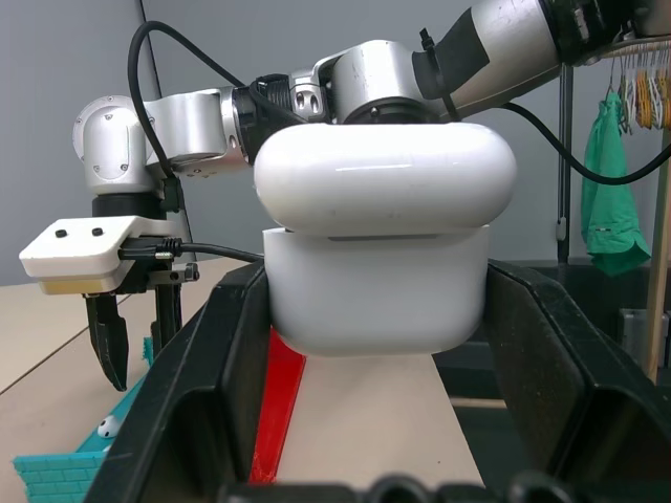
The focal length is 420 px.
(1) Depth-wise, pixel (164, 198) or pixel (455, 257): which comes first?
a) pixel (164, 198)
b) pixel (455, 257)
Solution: b
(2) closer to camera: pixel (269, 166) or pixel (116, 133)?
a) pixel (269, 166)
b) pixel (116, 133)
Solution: a
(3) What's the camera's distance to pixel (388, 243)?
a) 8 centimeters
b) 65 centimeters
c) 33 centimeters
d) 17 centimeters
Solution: a
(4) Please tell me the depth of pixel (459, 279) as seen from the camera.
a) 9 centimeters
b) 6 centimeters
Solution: a
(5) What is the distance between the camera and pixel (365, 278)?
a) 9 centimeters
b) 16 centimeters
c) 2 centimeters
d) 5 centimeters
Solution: a
